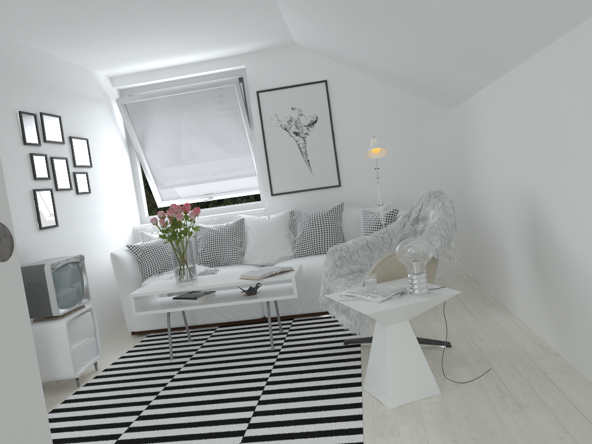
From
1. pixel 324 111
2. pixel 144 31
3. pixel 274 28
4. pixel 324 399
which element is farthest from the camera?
pixel 324 111

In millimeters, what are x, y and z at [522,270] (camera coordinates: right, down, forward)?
(1469, 313, 3329)

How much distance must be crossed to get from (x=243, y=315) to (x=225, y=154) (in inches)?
79.5

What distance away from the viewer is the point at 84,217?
4.49m

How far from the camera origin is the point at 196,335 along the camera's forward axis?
4.25m

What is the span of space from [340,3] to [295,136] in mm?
2091

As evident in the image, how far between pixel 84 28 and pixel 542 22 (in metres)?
3.13

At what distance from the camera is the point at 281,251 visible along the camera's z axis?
4.71 metres

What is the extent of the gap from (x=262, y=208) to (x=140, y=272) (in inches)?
53.5

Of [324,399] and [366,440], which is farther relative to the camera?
[324,399]

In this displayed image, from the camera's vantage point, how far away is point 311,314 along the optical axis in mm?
4280

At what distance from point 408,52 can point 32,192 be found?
9.61 ft

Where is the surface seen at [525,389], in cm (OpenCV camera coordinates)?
(111, 81, 248)

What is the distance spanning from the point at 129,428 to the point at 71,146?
268 cm

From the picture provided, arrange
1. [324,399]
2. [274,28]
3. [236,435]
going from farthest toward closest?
1. [274,28]
2. [324,399]
3. [236,435]

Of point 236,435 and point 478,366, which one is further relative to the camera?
point 478,366

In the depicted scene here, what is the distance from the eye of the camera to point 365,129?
5.12 m

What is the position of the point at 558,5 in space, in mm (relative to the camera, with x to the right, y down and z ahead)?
(1037, -857, 2028)

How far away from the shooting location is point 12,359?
54 cm

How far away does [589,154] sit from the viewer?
2170mm

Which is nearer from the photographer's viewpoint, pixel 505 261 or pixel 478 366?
pixel 478 366

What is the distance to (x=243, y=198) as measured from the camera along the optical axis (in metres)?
9.78

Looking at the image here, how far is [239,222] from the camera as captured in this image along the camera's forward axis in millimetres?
4973
